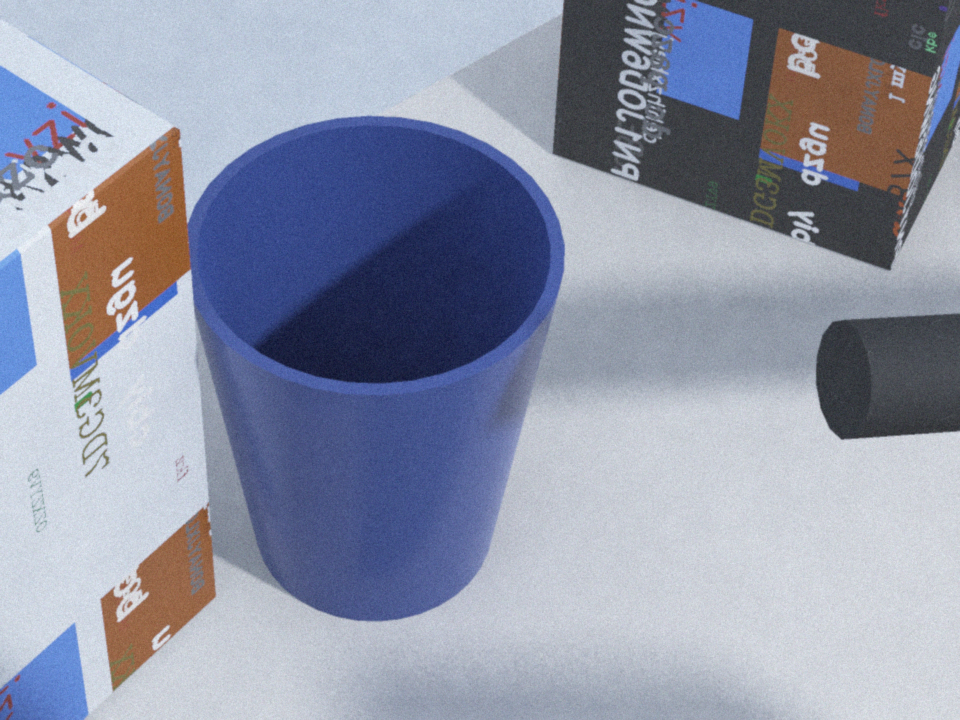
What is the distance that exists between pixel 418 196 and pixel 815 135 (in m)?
0.122

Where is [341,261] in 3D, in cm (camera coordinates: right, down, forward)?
(-3.1, -2.2, 59.8)

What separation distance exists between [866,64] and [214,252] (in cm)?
17.1

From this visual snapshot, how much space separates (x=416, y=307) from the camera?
1.990ft

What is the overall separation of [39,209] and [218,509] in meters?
0.159

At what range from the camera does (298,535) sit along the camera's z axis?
579 millimetres

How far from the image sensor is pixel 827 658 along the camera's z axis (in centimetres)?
60.0

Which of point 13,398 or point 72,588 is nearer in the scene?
point 13,398

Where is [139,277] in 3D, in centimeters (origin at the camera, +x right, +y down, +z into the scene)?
(-6.5, -1.6, 50.8)

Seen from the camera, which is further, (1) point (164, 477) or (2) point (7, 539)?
(1) point (164, 477)

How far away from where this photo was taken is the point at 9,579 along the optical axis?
526 mm

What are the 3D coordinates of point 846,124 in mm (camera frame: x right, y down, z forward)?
(90, -58, 650)

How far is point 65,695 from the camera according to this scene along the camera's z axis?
0.570 m

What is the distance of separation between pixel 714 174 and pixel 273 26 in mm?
1269

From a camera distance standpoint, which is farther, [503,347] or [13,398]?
[503,347]

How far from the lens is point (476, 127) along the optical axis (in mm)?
709

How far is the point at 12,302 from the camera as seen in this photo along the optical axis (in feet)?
1.565

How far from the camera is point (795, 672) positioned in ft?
1.961

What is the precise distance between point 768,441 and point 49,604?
0.188 m

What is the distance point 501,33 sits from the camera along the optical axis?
1.921 m

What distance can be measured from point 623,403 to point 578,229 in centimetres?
5.9
